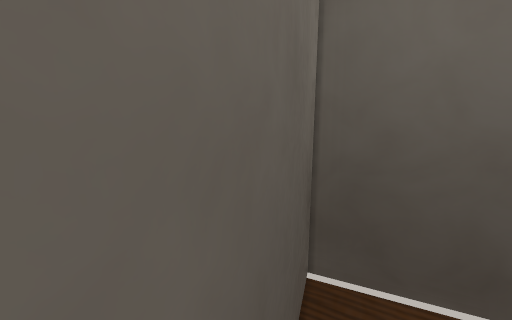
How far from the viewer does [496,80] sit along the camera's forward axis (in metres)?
0.906

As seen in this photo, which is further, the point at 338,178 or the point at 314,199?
the point at 314,199

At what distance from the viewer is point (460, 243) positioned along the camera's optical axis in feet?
3.649

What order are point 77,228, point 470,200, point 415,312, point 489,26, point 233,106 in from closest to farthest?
point 77,228, point 233,106, point 489,26, point 470,200, point 415,312

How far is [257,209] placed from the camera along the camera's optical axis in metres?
0.405

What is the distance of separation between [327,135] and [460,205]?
760mm

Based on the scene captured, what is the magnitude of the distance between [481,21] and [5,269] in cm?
148.0

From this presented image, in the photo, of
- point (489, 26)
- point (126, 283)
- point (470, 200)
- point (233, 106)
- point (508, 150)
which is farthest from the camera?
point (470, 200)

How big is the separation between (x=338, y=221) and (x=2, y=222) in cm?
144.7

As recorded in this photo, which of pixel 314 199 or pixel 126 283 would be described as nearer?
pixel 126 283

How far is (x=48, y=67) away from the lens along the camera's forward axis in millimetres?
103

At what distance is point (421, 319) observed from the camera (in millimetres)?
1167

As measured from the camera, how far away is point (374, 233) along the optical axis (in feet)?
4.156

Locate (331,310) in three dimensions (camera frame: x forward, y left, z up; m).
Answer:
(1.233, -0.453, -0.903)

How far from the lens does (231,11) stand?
263 millimetres

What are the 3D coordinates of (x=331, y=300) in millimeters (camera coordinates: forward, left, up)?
(1295, -476, -886)

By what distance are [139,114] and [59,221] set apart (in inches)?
3.18

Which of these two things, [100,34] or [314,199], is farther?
[314,199]

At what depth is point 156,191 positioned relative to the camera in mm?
171

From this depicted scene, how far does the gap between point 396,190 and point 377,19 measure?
896 millimetres

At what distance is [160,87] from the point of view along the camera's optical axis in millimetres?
168

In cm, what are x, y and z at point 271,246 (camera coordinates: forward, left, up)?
(52.2, -3.9, -22.0)

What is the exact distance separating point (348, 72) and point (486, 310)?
5.023ft
